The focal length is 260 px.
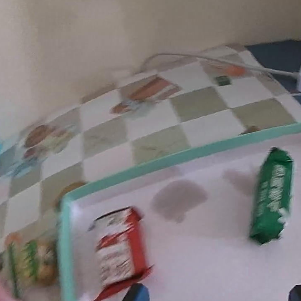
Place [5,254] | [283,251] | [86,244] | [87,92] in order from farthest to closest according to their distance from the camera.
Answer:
[87,92], [5,254], [86,244], [283,251]

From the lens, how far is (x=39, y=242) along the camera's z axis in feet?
0.772

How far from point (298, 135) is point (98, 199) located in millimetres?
220

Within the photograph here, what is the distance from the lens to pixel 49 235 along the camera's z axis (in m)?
0.261

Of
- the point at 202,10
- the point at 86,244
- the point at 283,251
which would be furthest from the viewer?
the point at 202,10

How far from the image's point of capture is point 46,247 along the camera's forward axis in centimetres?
23.0

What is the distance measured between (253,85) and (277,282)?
26.6 centimetres

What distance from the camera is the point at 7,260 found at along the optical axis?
25.9 cm

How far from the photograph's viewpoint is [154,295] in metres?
0.185

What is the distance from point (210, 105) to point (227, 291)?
228 mm

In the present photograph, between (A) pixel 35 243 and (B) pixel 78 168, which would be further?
(B) pixel 78 168

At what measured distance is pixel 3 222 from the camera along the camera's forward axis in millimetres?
302

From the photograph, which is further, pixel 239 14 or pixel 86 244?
pixel 239 14

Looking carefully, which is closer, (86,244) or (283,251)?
(283,251)

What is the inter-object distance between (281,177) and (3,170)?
1.309 ft

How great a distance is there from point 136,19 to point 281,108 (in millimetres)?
253

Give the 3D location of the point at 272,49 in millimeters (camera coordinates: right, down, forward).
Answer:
(199, -196, 405)

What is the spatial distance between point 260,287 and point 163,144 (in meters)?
0.186

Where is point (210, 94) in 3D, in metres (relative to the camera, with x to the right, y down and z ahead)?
(0.077, -0.077, 0.338)

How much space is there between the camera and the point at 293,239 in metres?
0.181

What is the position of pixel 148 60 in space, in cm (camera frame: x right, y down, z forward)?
(-1.0, -15.2, 41.5)

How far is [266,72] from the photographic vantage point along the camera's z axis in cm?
35.1

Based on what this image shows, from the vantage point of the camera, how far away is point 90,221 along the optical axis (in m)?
0.251
